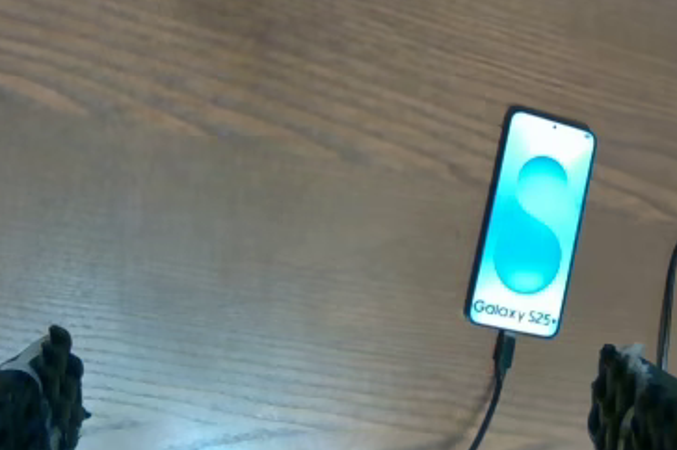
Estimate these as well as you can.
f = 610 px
### How should I move, left or right, to get my gripper in line with the phone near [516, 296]?
In this image, the phone sits on the gripper's right.

### How far forward until the jaws are level with the phone?
The approach depth from the fingertips to the phone is about 28.4 cm.

